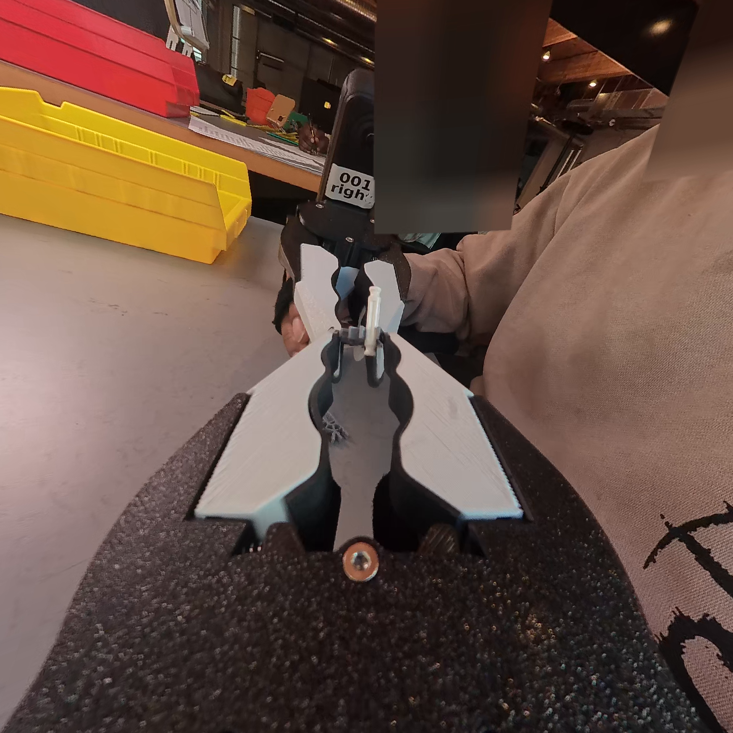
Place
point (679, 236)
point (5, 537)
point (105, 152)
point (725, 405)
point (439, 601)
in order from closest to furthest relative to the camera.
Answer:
point (439, 601) < point (5, 537) < point (725, 405) < point (679, 236) < point (105, 152)

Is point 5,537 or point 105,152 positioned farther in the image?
point 105,152

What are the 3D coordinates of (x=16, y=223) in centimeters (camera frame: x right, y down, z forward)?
(-39.3, -16.1, 34.6)

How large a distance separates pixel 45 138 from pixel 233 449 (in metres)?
0.438

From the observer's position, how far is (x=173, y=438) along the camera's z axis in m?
0.205

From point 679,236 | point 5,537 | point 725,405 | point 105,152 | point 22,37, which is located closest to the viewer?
point 5,537

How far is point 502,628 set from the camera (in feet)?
0.146

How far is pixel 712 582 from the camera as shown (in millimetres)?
149

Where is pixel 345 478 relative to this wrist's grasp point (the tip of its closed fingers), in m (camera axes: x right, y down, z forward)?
(-0.015, 0.095, 0.069)

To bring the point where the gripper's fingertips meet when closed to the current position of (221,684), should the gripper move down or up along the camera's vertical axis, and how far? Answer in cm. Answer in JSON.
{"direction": "down", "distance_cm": 5.5}

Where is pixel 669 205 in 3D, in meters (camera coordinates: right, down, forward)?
(0.221, -0.117, 0.224)

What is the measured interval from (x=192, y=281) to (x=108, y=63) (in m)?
0.450

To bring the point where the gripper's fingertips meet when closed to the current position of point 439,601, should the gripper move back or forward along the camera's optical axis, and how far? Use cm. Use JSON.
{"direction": "back", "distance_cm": 10.5}

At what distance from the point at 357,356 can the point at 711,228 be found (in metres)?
0.241

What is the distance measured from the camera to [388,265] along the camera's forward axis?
0.225 meters

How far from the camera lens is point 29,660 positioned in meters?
0.116

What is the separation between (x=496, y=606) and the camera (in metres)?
0.047

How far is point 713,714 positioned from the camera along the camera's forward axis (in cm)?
13.7

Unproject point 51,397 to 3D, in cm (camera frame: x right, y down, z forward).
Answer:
(-20.5, 2.0, 20.0)

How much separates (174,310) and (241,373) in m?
0.113

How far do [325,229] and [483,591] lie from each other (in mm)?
223

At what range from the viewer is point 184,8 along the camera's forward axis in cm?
76.4

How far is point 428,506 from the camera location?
68mm

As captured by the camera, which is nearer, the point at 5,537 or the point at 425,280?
the point at 5,537

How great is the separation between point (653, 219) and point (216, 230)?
43.3cm

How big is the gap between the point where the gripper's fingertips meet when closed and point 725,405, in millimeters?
194

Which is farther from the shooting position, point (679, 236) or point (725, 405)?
point (679, 236)
